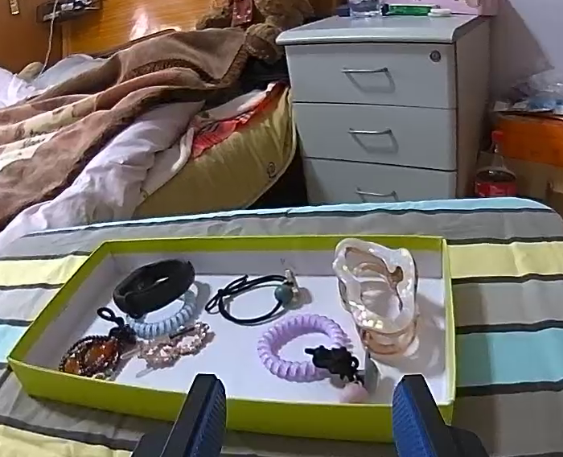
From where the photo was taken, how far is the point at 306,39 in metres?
1.03

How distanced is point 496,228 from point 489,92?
3.285 ft

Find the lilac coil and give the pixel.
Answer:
(306, 345)

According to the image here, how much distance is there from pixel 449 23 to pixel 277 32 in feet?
1.32

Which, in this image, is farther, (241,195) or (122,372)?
(241,195)

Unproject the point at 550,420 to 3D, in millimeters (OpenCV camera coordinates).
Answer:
(143, 101, 222)

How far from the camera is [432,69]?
931 mm

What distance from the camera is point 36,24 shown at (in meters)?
2.00

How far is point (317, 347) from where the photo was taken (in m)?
0.28

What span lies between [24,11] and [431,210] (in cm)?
225.0

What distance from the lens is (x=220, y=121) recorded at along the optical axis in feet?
3.62

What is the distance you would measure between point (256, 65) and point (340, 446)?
1115 mm

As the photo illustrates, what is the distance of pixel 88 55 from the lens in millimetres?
2041

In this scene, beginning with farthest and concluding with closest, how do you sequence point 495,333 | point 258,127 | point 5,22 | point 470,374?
point 5,22, point 258,127, point 495,333, point 470,374

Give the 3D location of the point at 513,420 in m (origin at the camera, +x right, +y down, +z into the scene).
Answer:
(0.123, 0.101, 0.228)

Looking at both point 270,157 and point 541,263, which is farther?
point 270,157

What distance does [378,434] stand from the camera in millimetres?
231

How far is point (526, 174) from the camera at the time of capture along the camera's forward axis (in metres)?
1.10
